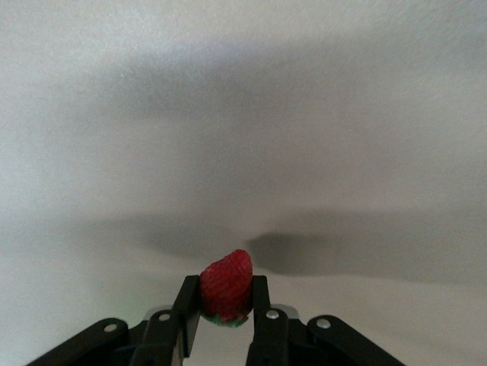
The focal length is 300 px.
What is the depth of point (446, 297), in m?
0.160
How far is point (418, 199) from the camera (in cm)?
14.1
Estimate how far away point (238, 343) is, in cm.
21.8
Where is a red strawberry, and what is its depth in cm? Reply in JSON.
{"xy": [225, 281], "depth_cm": 14.2}
